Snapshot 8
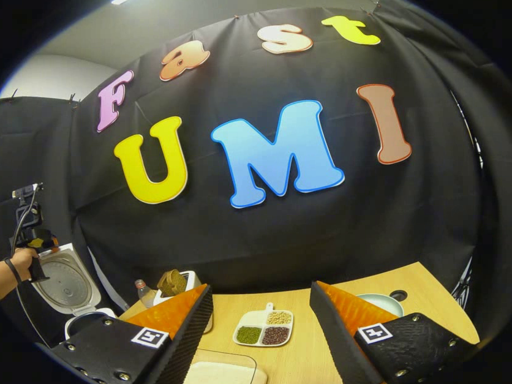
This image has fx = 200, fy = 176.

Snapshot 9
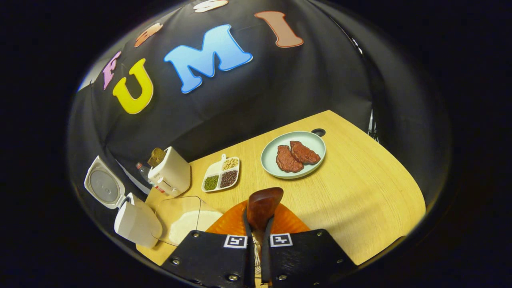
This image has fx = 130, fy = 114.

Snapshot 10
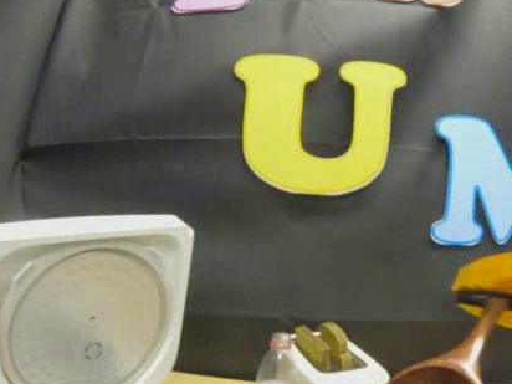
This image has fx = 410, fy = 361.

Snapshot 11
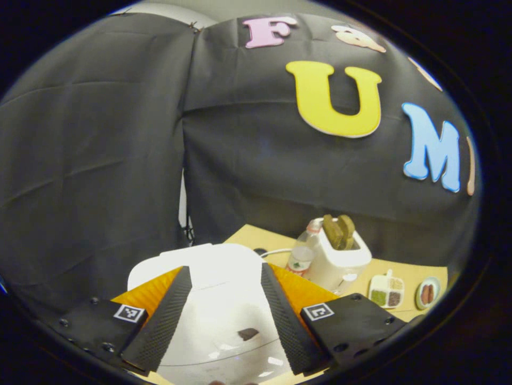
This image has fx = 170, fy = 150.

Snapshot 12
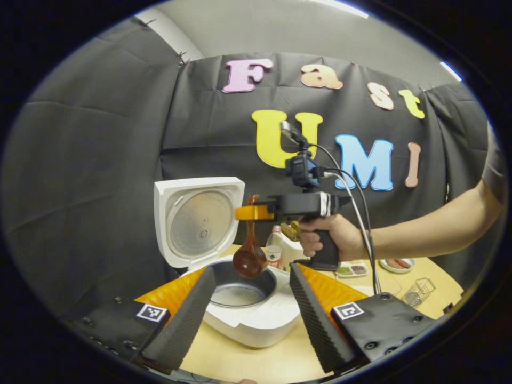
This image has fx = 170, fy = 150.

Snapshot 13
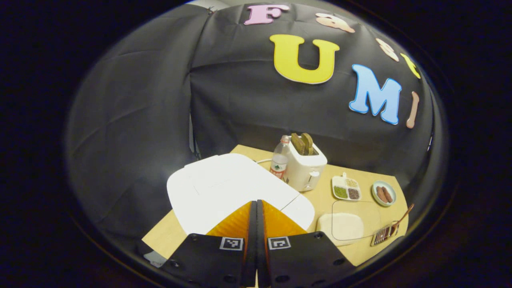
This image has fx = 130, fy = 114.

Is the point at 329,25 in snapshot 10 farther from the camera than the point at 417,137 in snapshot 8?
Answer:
yes
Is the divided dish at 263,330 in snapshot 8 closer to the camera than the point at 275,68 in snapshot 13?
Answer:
yes
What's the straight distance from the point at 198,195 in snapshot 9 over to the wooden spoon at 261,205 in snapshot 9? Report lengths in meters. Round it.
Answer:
about 0.42 meters
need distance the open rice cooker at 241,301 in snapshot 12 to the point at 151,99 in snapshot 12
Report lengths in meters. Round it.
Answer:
about 1.07 meters
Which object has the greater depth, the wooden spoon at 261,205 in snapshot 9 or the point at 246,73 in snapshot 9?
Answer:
the point at 246,73 in snapshot 9
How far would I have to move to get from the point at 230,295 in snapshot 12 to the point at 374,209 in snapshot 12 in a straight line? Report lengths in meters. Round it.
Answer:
about 0.89 meters
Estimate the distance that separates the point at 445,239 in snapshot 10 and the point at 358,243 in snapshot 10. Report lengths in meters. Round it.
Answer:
about 0.19 meters
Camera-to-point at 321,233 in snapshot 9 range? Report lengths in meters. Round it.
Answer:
about 0.06 meters
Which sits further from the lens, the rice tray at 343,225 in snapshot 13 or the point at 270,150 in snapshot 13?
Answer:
the point at 270,150 in snapshot 13
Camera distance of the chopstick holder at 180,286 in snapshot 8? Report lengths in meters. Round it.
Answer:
about 0.48 meters
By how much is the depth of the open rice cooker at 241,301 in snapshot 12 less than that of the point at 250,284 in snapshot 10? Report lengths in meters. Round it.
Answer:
0.41 meters
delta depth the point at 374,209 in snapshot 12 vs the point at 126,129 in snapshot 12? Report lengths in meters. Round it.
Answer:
about 0.27 meters
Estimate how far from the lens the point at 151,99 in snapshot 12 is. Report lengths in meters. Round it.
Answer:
about 0.64 meters
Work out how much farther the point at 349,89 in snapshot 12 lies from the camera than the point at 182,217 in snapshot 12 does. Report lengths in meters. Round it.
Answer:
about 0.36 meters
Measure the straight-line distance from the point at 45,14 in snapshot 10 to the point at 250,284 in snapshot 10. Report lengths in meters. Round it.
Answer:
about 0.93 meters
